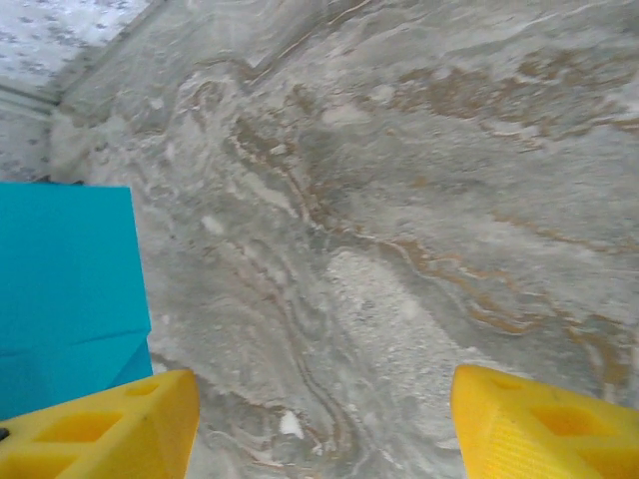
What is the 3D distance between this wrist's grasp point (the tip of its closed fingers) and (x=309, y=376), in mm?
186

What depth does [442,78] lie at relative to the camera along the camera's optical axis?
224 mm

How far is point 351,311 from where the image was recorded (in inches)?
9.90

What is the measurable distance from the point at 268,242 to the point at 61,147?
0.498 metres

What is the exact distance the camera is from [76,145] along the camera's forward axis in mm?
568

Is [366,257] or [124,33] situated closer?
[366,257]

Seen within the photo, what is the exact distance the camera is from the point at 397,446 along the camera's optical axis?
22.5 cm

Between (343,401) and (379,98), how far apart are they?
0.196m

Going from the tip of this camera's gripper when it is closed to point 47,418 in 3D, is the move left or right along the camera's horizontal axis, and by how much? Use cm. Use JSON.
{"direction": "left", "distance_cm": 4.9}

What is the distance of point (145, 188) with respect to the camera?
430 mm

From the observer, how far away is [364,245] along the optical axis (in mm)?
249

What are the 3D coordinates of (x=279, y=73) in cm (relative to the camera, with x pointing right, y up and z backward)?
(-3.3, 13.3, -30.9)

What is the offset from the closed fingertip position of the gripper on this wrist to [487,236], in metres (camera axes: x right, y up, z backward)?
(0.086, 0.037, -0.109)

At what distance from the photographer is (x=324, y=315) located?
0.868ft

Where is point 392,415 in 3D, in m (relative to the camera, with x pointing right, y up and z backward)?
(0.042, -0.104, -0.229)

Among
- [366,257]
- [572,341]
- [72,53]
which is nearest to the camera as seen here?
[572,341]

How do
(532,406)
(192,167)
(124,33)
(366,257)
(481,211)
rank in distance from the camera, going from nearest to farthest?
(532,406) < (481,211) < (366,257) < (192,167) < (124,33)

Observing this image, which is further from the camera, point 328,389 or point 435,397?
point 328,389

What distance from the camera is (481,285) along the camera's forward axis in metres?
0.203

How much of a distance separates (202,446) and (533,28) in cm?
38.4

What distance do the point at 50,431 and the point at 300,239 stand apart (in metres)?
0.222

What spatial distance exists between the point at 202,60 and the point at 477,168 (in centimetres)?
29.6

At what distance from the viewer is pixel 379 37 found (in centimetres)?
25.2

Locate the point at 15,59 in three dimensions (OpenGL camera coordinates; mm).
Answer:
(-446, 264, -565)

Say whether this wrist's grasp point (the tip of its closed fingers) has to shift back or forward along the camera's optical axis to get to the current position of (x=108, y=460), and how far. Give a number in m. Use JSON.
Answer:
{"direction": "back", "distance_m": 0.036}

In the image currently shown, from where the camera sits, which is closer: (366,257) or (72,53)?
(366,257)

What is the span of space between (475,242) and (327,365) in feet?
0.410
